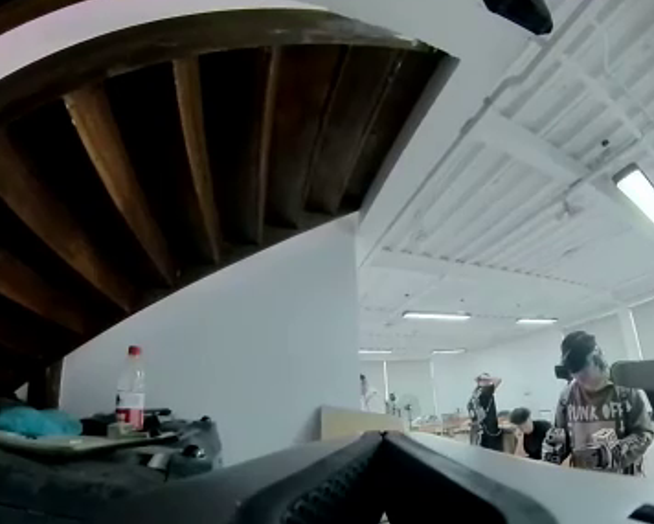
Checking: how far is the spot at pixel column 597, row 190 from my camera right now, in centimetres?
Approximately 133.7 cm.
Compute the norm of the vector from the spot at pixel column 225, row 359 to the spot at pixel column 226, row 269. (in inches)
Approximately 20.6 in.
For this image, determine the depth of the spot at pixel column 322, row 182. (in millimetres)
Approximately 1684 mm.
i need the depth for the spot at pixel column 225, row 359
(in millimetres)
Approximately 1481 mm.
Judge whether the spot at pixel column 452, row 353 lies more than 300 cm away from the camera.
Yes.
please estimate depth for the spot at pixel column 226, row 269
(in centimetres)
Approximately 166.6 cm.
